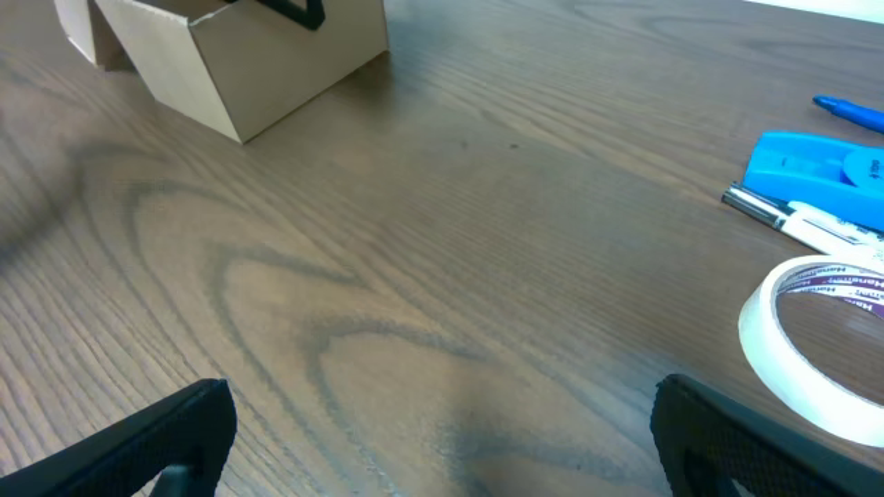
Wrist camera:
Answer right or left: where is the box located at <235, 64> relative to the tape roll located at <830, 275> in the photo? left
For the box located at <235, 64>, the stationary target, which direction must the blue pen located at <848, 111> be moved horizontally in the image? left
The box located at <235, 64> doesn't move. Which direction in the frame, up or down, does the tape roll located at <830, 275> have to travel to reach it? up
If the gripper moves 40 cm forward, will its fingertips undershoot the box located at <235, 64>? Yes or no? No.
For the tape roll located at <830, 275> to reach the blue pen located at <848, 111>, which vertical direction in the image does it need to move? up
